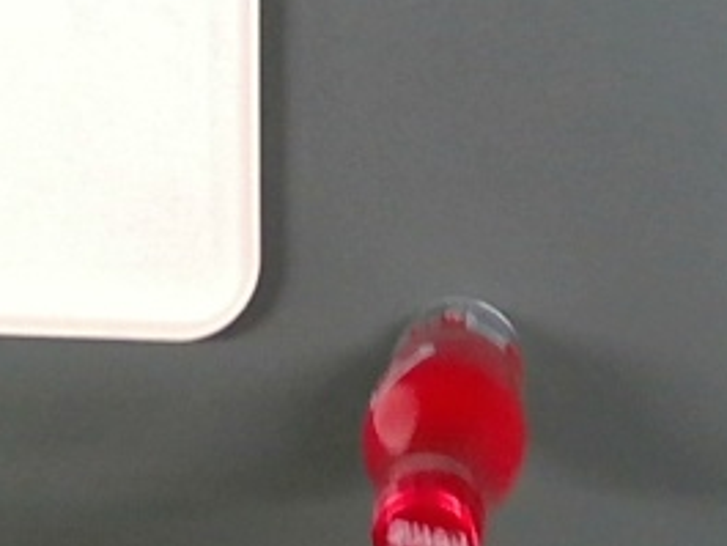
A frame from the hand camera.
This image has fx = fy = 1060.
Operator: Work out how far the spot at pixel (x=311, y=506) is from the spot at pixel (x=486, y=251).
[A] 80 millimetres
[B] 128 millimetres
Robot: [B] 128 millimetres
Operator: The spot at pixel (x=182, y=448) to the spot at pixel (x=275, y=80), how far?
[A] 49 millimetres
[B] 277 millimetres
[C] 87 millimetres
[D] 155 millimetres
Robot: [D] 155 millimetres
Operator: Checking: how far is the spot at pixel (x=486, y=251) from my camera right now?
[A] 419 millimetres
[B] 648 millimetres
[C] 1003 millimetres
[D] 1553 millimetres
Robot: [A] 419 millimetres
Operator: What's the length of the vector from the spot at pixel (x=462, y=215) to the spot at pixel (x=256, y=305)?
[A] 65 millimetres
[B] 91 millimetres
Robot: [B] 91 millimetres
